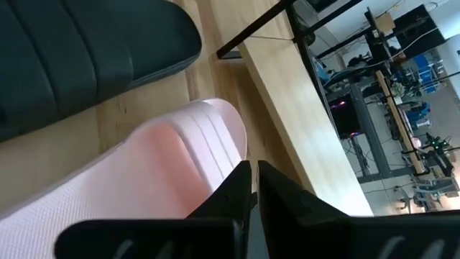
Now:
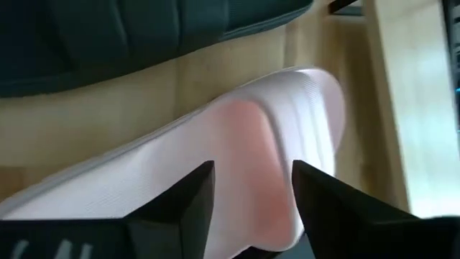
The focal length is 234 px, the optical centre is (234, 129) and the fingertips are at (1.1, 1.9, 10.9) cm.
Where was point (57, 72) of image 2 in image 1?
out of view
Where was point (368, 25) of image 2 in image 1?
[247, 63]
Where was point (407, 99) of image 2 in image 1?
[291, 115]
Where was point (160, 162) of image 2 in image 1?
[93, 186]
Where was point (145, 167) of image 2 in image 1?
[80, 191]
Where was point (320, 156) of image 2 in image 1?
[231, 163]
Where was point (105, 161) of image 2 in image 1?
[45, 195]
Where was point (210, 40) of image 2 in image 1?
[122, 88]
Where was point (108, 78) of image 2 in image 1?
[35, 128]
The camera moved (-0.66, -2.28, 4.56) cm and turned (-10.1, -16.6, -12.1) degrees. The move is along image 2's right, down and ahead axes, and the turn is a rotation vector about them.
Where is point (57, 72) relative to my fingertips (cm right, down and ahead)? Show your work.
In image 1: out of view, so can't triangulate
Estimated depth ≈ 9.5 cm
Right of the camera = (x - centre x) * depth / focal length = (57 - 234) * 9.5 / 234 = -7.2 cm
Down from the camera = (y - centre y) * depth / focal length = (72 - 129) * 9.5 / 234 = -2.3 cm
From the fingertips = (right, down, depth) - fingertips = (-7.2, -2.3, 9.5) - (1.1, 1.9, 10.9) = (-8.3, -4.2, -1.4) cm
Is that point where the fingertips would close? no
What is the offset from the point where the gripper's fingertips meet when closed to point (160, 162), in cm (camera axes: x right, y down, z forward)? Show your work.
In image 1: (93, 186)
Lens distortion: small
Corrected for the turn = (93, 186) rotated by (10.1, 16.6, 12.1) degrees = (171, 120)
Parallax in y = 120 - 162 = -42 px
Pixels from centre = 120 - 129 = -9 px
Depth = (focal length * move down - pixels from centre * move ahead) / parallax = (234 * (-2.28) - (-9) * 4.56) / (-42) = (-533.52 - (-41.04)) / (-42) = -492.48 / (-42) = 11.7 cm
Right of the camera = (x - centre x) * depth / focal length = (160 - 234) * 11.7 / 234 = -3.7 cm
Down from the camera = (y - centre y) * depth / focal length = (162 - 129) * 11.7 / 234 = 1.6 cm
From the fingertips = (right, down, depth) - fingertips = (-3.7, 1.6, 11.7) - (1.1, 1.9, 10.9) = (-4.8, -0.3, 0.8) cm
Is that point where the fingertips would close? maybe
